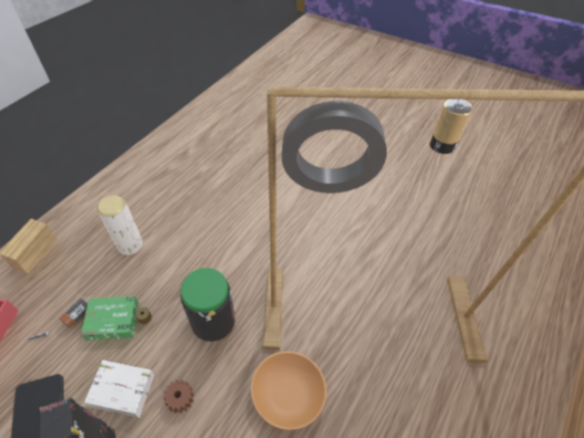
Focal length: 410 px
Prompt: Depth reading at pixel [465, 320]? Reply in plain English.
Response: I'd estimate 75.0 cm.

Prompt: Depth of the battery at [450, 126] from the viewer? Reply in plain English.
Response: The camera is 41.2 cm from the battery at [450, 126].

Prompt: What's the z-distance of the gear at [174, 392] from the camera? Reply in plain English.
Response: Approximately 63.9 cm.

Prompt: What is the true 3D distance from the can at [119, 224] to the gear at [174, 392]? Reply in plain English.
Response: Approximately 31.8 cm.

Prompt: How far is the can at [119, 224] from me, looking through this camera? Reply in plain English.
Response: Looks like 74.5 cm.

